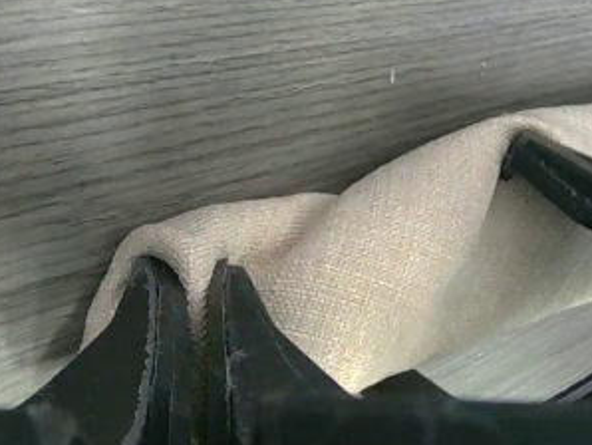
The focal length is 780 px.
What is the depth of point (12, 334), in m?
0.146
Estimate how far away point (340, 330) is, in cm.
15.7
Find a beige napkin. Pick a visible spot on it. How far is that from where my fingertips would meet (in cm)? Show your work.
Where the fingertips would meet: pixel (194, 278), depth ≈ 14.9 cm
Beige napkin: pixel (390, 273), depth ≈ 16.3 cm
Forward = object depth − fingertip depth = 16.3 − 14.9 = 1.4 cm
Right of the fingertips ≈ 4.0 cm
Down from the fingertips ≈ 0.1 cm
Distance = √(forward² + right² + down²) = √(1.4² + 4.0² + 0.1²) = 4.2 cm
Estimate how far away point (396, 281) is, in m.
0.164
